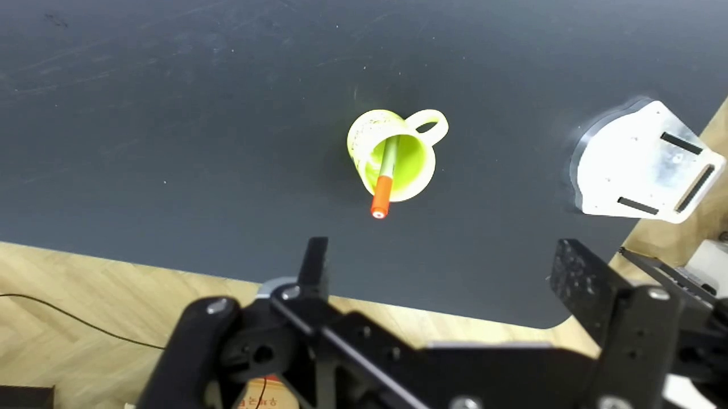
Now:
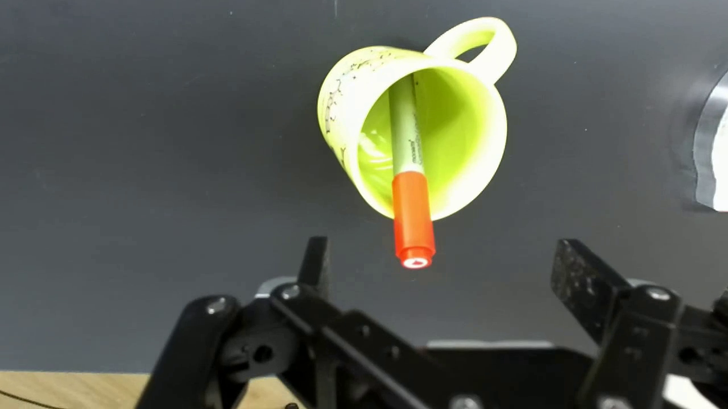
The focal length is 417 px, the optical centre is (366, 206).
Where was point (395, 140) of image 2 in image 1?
[384, 161]
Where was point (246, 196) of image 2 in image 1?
[305, 182]
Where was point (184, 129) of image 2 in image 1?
[280, 146]
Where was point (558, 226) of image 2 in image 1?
[482, 214]
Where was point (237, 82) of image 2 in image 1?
[308, 125]
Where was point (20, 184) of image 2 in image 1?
[201, 167]
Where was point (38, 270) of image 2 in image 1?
[199, 210]
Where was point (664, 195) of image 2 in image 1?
[553, 201]
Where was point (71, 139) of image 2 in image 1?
[227, 147]
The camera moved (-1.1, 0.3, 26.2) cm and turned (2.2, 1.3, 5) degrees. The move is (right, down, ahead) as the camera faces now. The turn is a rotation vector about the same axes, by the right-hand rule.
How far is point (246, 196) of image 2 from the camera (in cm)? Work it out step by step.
Match in image 1: (305, 182)
Lens distortion: small
Corrected for the turn = (305, 182) rotated by (-2.2, -1.3, -5) degrees = (294, 204)
Disparity in x = 294 - 246 = 48 px
Pixels from centre = 294 - 366 = -72 px
Depth = (focal length * move right - pixels from centre * move ahead) / disparity = (417 * (-1.1) - (-72) * 26.2) / 48 = (-458.7 - (-1886.4)) / 48 = 1427.7 / 48 = 29.7 cm
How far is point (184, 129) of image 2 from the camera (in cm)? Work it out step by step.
Match in image 1: (280, 146)
Lens distortion: small
Corrected for the turn = (280, 146) rotated by (-2.2, -1.3, -5) degrees = (266, 170)
Disparity in x = 266 - 184 = 82 px
Pixels from centre = 266 - 366 = -100 px
Depth = (focal length * move right - pixels from centre * move ahead) / disparity = (417 * (-1.1) - (-100) * 26.2) / 82 = (-458.7 - (-2620)) / 82 = 2161.3 / 82 = 26.4 cm
